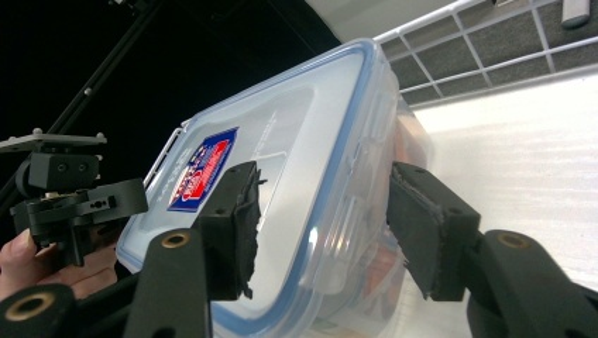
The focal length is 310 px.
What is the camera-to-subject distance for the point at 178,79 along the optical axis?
41.68 inches

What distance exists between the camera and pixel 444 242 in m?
0.07

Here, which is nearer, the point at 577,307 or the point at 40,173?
the point at 577,307

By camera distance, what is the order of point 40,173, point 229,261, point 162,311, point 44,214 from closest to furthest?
point 162,311, point 229,261, point 44,214, point 40,173

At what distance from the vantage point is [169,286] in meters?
0.05

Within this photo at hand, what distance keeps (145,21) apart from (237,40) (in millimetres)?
315

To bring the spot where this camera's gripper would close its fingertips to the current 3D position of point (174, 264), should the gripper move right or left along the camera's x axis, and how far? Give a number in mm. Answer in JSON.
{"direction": "left", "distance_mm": 32}

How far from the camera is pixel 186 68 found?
1071 mm

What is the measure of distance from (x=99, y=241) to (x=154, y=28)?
92.7 cm

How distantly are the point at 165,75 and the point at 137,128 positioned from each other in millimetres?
204

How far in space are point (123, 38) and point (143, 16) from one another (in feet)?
0.32

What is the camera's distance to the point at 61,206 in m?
0.22

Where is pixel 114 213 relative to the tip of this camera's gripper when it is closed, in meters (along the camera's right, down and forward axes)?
(-0.137, 0.025, 0.101)

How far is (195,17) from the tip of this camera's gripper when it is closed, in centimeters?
114.0

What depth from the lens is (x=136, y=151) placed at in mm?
1000

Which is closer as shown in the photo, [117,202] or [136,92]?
[117,202]

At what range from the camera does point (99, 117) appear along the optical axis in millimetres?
934

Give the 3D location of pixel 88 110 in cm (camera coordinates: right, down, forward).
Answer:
(-63.3, -17.5, 91.6)

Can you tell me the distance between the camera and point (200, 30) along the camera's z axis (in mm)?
1076

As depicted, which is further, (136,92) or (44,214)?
(136,92)

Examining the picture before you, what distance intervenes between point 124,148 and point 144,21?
1.340 feet

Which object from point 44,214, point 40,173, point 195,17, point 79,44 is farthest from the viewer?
point 195,17

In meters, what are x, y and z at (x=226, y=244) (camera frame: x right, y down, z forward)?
(-0.017, 0.018, 0.071)

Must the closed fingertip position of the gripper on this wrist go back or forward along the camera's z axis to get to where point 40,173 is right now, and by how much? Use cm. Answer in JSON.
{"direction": "forward", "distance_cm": 14.1}

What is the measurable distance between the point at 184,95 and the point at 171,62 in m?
0.11

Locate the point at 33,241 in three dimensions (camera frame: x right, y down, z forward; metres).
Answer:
(-0.204, 0.056, 0.234)

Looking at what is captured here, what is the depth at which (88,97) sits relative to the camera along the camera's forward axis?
0.91 meters
